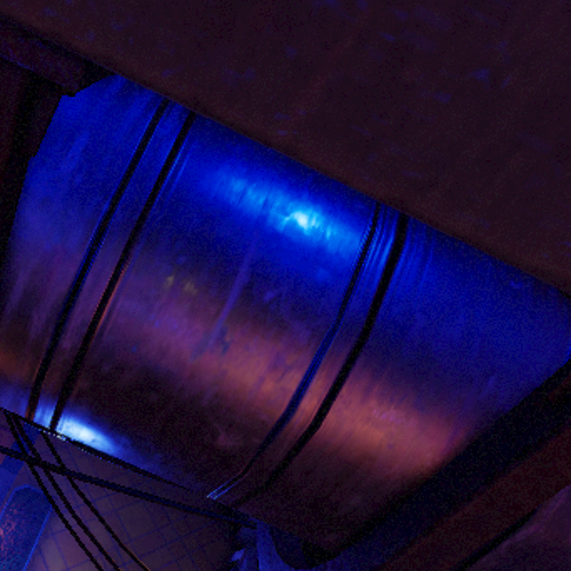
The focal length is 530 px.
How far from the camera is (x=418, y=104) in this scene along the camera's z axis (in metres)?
0.87

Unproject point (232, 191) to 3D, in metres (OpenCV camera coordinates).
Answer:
(-0.16, -0.27, 1.53)

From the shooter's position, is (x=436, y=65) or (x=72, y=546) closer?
(x=436, y=65)

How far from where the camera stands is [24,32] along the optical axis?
31.9 inches

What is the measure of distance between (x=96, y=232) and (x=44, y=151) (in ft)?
0.88

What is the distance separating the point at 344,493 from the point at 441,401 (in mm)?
424

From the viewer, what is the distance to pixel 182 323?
59.1 inches

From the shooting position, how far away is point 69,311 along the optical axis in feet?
4.72

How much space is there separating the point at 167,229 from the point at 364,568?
4.01 feet

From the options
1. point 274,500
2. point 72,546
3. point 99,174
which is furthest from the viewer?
point 72,546

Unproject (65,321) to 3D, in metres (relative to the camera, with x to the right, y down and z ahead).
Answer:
(-0.64, 0.10, 1.45)

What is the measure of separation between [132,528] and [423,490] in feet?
45.4

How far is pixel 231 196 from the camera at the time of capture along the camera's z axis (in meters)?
1.52

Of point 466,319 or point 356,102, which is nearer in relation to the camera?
point 356,102

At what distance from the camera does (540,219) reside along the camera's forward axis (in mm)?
972

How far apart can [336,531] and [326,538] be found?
9 centimetres

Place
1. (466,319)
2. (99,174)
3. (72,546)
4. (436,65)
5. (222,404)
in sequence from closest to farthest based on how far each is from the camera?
(436,65) < (99,174) < (222,404) < (466,319) < (72,546)

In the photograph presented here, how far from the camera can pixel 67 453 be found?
1409 cm

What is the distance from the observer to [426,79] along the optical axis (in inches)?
33.7

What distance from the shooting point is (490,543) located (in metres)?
1.86

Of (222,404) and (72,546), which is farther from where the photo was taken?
(72,546)

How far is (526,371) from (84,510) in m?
13.9

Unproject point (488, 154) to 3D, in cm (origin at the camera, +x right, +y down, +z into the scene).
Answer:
(31, -21, 92)
